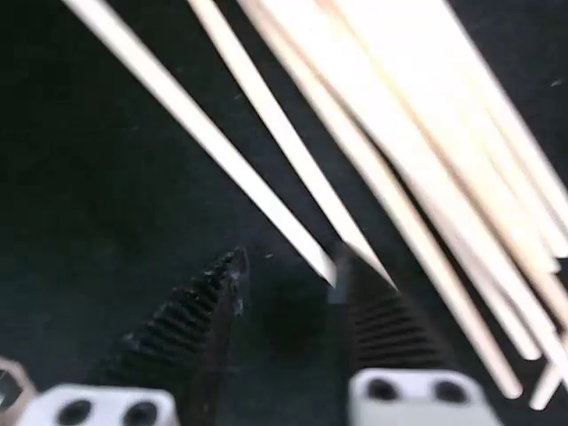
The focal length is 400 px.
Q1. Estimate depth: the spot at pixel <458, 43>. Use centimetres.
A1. 10.0 centimetres.

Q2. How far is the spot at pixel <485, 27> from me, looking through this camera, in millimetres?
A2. 99 millimetres.

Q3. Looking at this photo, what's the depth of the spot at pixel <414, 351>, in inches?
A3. 3.4 inches.

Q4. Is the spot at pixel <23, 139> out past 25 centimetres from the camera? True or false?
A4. False.

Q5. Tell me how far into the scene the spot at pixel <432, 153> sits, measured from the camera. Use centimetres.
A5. 11.4 centimetres.

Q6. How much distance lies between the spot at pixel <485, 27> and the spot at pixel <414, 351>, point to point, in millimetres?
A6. 79 millimetres.

